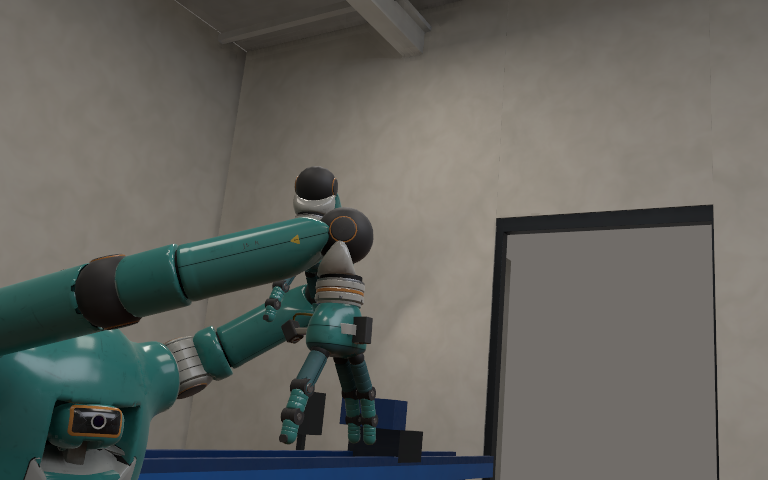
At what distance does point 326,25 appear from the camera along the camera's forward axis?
922.0 cm

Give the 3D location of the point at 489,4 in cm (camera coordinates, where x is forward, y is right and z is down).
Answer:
(816.5, 123.6, -275.9)

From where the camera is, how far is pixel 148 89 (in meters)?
8.592

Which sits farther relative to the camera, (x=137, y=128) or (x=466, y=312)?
(x=137, y=128)

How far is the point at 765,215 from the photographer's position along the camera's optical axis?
240.46 inches

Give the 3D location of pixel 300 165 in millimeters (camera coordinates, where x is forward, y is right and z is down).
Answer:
(9019, -1080, -964)

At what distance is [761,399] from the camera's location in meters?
5.769

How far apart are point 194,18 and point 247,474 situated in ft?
24.184

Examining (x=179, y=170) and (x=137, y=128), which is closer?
(x=137, y=128)

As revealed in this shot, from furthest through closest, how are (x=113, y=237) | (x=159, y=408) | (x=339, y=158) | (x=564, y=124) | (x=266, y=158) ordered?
1. (x=266, y=158)
2. (x=339, y=158)
3. (x=113, y=237)
4. (x=564, y=124)
5. (x=159, y=408)

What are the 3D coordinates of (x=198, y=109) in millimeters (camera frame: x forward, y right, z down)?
(9305, -2476, -1742)

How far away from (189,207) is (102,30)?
2.361 meters

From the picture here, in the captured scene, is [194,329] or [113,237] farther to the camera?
[194,329]

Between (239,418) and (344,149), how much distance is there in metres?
3.542

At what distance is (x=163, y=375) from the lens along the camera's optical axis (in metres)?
1.288

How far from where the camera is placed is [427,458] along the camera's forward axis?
16.965 ft

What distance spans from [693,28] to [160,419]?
24.219 feet

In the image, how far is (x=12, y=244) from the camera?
23.010 feet

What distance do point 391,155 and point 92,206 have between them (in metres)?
3.459

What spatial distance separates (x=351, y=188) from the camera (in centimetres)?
850.1

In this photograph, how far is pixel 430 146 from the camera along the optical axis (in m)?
8.074

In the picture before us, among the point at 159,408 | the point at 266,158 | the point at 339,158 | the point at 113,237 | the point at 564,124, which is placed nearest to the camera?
the point at 159,408

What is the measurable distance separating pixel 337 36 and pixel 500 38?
2382 millimetres
